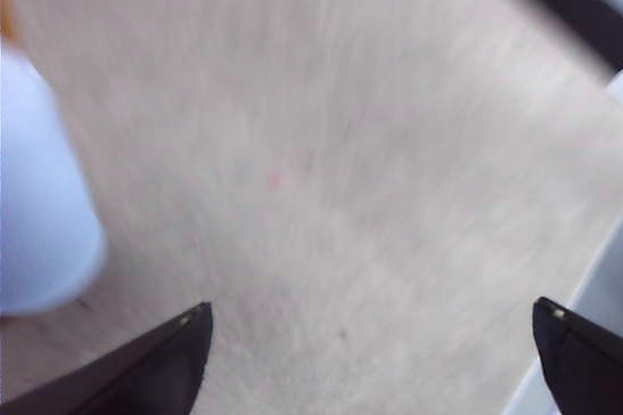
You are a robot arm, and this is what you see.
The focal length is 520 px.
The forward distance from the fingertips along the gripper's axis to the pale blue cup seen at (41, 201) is 11 centimetres.
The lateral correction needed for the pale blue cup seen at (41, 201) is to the left.
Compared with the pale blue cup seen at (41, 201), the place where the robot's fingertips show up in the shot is lower.
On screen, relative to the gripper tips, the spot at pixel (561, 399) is lower.
